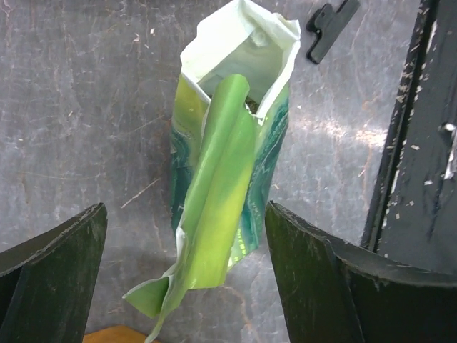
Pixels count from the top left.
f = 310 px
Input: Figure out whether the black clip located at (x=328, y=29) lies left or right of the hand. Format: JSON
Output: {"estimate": "right"}
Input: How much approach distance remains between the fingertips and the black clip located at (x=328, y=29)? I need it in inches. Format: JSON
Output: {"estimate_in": 13.2}
